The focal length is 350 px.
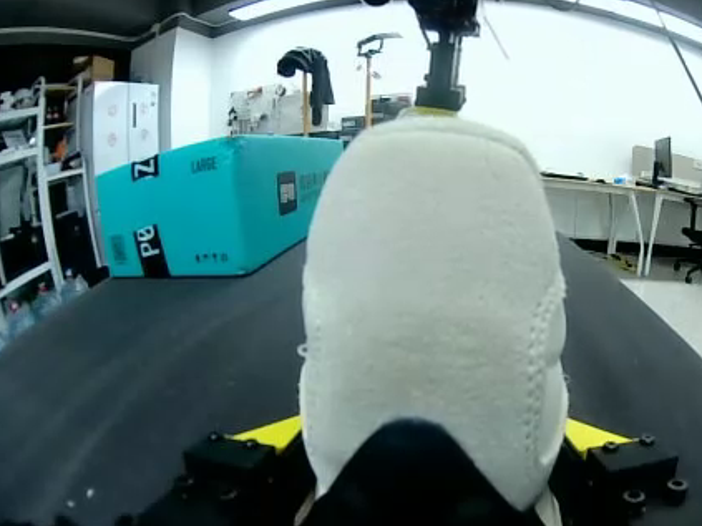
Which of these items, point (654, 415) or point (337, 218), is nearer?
point (337, 218)

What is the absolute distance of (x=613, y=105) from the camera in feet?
7.548

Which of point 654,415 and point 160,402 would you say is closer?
point 654,415

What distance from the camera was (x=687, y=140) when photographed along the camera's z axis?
207.3 cm

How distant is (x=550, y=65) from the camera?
7.888 feet

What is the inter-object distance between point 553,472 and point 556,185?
2721 millimetres

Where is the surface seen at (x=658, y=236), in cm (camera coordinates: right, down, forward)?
(289.3, -34.5, 239.7)

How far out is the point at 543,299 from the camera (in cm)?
5.7

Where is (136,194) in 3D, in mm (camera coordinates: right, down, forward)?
(-292, -95, 399)

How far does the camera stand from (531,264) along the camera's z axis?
2.26 inches

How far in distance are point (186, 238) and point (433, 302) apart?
1.325 ft

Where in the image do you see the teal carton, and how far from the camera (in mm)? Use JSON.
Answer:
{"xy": [204, 204], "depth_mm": 376}

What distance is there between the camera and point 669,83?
198.4 centimetres

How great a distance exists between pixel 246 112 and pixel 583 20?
3462mm

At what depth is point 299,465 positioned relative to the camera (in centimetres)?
8.2

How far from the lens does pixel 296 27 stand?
9.851 ft

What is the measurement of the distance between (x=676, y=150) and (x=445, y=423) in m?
3.895

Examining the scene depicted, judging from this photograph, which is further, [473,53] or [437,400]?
[473,53]
